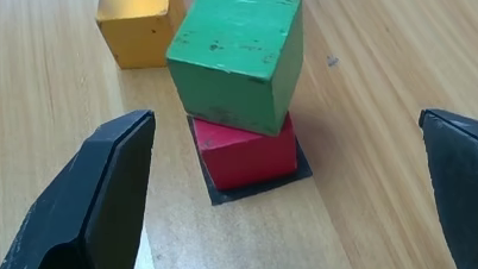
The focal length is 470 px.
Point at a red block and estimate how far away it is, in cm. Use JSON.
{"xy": [240, 157], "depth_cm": 20.5}
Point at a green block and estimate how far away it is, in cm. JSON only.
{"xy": [236, 50], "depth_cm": 16.7}
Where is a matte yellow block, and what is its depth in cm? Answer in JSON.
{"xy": [140, 11], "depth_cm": 24.5}
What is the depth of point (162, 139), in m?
0.245
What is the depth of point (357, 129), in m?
0.236
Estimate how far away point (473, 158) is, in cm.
9.5
